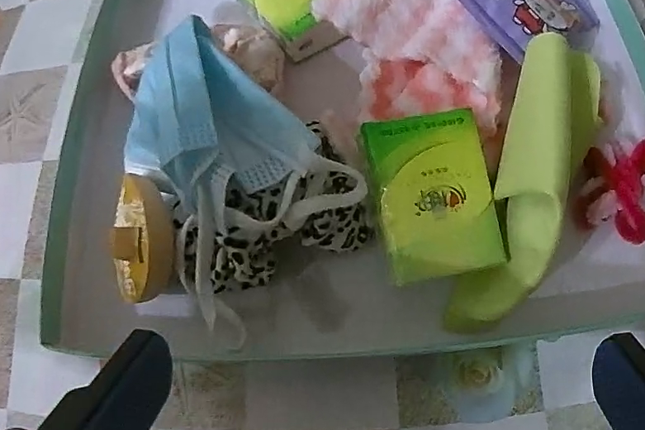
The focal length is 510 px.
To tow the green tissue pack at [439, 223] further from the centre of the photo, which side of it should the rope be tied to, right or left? right
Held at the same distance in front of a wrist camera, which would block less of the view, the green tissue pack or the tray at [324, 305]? the green tissue pack
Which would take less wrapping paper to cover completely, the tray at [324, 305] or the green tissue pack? the green tissue pack
